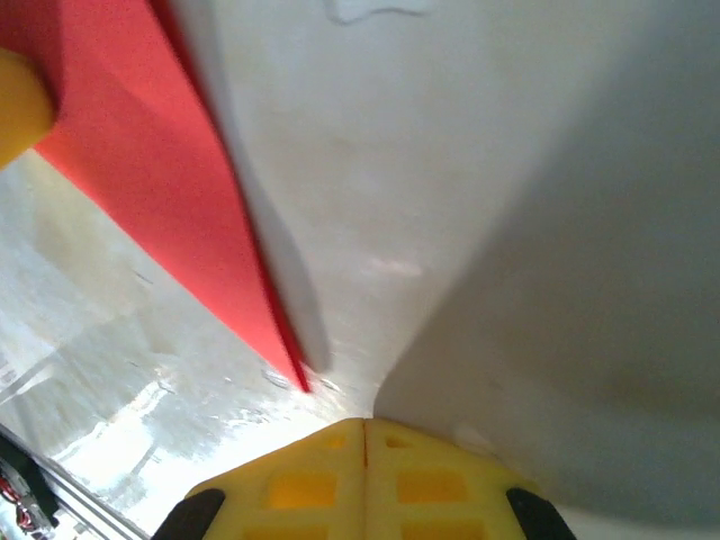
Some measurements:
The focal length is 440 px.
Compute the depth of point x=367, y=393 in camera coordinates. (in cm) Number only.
8.8
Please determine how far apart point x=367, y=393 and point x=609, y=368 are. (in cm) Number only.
4.5
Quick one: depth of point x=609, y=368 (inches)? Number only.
2.3
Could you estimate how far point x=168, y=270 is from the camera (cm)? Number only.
10.8
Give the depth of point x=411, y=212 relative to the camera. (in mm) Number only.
66
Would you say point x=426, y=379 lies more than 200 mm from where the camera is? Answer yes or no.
no
